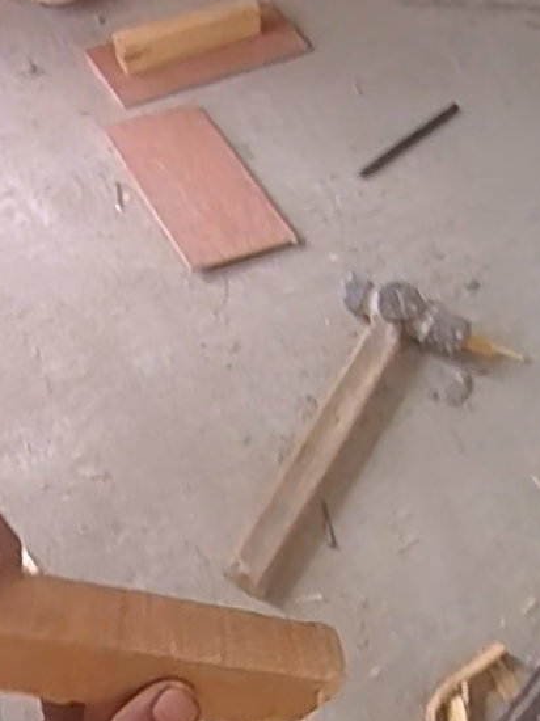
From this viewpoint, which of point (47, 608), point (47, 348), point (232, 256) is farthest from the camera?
point (232, 256)

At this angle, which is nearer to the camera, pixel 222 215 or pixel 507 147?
pixel 222 215

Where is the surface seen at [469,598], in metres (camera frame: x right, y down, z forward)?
(0.120, 0.144, 0.530)

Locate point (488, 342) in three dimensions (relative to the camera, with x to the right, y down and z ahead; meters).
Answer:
(0.160, -0.013, 0.648)

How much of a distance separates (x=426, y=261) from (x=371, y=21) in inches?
13.35

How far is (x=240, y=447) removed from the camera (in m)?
0.581

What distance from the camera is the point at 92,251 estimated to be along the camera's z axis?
0.687 m

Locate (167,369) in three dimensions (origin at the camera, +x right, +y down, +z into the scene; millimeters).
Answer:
(-74, 6, 615)

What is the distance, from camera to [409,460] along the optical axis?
0.587m

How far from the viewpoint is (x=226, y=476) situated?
566 mm

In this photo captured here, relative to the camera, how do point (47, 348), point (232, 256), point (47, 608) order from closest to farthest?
point (47, 608) < point (47, 348) < point (232, 256)

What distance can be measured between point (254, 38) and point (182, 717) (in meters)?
0.729

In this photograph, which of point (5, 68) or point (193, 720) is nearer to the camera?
point (193, 720)

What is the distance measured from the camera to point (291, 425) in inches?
23.37

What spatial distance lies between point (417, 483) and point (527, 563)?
0.082 m

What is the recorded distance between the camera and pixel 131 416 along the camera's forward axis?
588mm

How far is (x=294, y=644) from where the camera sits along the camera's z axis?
0.970ft

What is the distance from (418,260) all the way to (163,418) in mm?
252

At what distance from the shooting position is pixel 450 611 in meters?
0.524

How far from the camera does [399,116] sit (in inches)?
31.56

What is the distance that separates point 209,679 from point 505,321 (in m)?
0.454

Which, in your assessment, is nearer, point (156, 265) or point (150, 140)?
point (156, 265)

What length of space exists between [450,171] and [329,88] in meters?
0.150
